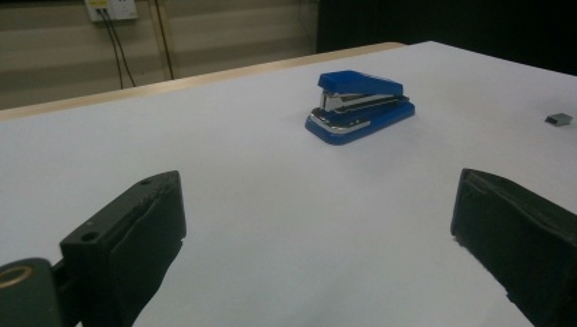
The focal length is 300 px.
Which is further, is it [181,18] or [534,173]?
[181,18]

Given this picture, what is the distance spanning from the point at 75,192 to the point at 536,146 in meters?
0.43

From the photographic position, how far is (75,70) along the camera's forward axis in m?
1.17

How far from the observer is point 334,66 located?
49.0 cm

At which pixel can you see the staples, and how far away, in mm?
[558, 119], 338 mm

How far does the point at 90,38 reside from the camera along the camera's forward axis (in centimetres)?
115.7

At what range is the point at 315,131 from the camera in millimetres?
310

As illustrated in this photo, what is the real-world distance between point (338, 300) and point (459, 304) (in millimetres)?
68

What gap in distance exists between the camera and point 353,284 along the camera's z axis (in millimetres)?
176

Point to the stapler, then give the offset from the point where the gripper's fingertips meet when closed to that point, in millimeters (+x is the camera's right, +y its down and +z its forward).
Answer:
(359, 106), offset (66, -67, 199)

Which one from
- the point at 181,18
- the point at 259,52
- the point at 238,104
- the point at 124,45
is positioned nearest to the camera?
the point at 238,104

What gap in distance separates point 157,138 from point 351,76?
20.9 centimetres

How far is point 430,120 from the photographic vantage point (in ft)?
1.12

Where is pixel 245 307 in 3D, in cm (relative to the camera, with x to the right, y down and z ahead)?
(-2.4, 8.0, 16.4)

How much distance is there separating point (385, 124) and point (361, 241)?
16.8 cm

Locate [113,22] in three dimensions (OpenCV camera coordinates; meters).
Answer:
(-0.720, -0.580, 1.203)

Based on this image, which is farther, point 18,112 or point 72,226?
point 18,112

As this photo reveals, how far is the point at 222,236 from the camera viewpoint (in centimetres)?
20.4

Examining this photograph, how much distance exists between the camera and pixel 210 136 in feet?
1.01
